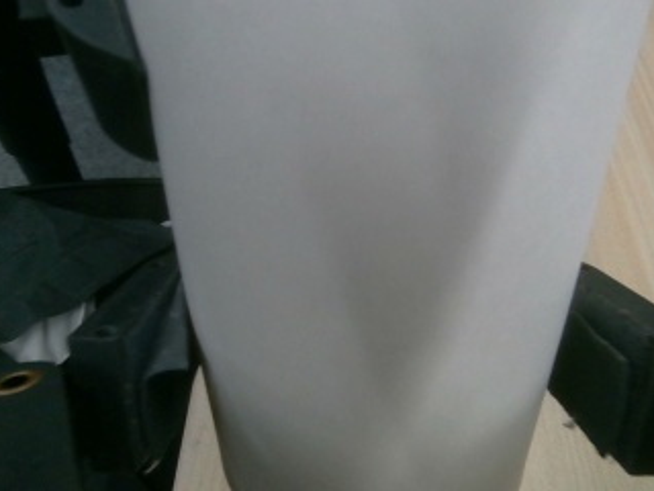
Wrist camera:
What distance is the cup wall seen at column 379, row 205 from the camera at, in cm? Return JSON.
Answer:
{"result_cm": 5.4}
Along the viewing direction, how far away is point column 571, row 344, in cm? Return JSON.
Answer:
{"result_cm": 8.1}
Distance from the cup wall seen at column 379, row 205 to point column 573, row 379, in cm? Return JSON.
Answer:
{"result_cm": 5.5}
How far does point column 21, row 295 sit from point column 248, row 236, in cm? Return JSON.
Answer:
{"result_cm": 26.4}
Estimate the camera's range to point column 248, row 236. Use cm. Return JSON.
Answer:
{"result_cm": 6.0}
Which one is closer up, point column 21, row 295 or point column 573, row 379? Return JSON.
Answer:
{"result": "point column 573, row 379"}
